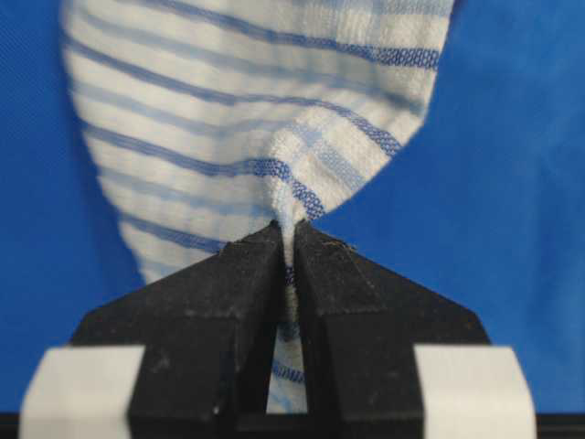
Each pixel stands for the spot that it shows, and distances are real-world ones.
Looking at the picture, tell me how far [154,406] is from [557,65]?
8.49 inches

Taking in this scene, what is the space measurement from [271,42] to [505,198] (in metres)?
0.11

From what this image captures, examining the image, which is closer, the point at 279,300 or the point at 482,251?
the point at 279,300

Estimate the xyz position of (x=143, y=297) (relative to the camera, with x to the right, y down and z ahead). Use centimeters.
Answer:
(-2.4, 1.4, 10.1)

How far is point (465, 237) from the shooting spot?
0.23 m

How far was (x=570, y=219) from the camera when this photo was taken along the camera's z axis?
23.1cm

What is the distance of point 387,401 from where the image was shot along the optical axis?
0.239 ft

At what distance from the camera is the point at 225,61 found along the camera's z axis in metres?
0.20

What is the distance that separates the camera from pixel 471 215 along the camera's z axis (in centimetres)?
23.2

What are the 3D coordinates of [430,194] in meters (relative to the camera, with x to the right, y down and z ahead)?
(0.059, -0.008, 0.231)

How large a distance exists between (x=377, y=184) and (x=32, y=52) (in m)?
0.14

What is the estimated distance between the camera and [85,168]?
0.23m

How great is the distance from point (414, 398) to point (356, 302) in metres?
0.03

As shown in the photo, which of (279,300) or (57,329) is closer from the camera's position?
(279,300)

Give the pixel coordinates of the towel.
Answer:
(266, 137)

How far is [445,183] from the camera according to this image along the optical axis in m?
0.23

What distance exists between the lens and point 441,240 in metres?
0.23
